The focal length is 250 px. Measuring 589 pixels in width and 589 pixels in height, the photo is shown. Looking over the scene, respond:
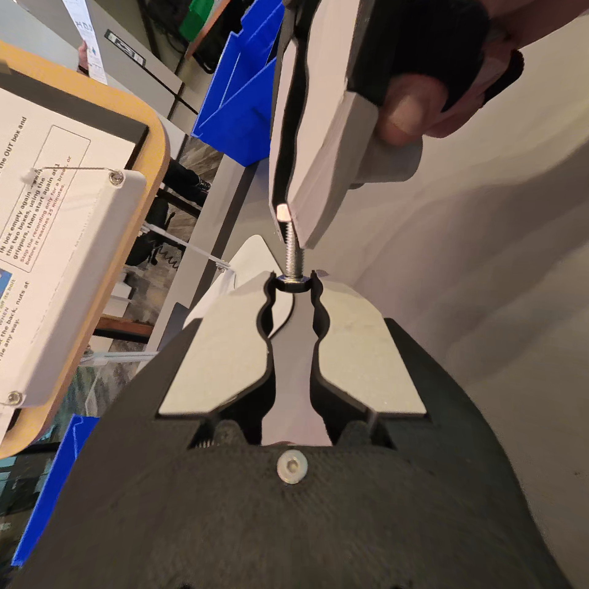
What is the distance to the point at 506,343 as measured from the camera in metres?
0.14

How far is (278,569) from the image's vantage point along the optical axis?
38 mm

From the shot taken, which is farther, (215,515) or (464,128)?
(464,128)

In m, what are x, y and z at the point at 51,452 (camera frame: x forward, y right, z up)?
(3.468, -3.412, -2.211)

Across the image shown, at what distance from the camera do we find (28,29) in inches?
115.15

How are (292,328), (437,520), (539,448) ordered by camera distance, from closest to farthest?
(437,520) < (539,448) < (292,328)

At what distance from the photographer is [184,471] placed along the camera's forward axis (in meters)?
0.05

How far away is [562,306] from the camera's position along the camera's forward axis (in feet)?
0.44

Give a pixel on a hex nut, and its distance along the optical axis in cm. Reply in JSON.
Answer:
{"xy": [291, 282], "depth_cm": 12.0}

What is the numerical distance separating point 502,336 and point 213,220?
486 millimetres

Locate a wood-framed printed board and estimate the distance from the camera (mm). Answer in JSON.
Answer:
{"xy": [63, 239], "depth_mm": 210}

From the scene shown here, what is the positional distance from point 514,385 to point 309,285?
12.7 cm

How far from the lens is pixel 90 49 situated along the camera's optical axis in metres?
1.52

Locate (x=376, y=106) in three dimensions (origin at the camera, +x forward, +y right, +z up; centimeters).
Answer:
(8.0, 2.7, 6.1)

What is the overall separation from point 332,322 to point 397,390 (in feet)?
0.10

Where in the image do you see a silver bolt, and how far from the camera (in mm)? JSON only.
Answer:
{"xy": [294, 255], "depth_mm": 120}

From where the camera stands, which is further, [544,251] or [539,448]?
[544,251]

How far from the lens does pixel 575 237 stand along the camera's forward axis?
138 millimetres

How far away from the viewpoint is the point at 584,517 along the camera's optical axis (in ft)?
0.36

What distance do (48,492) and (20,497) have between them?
16.559ft
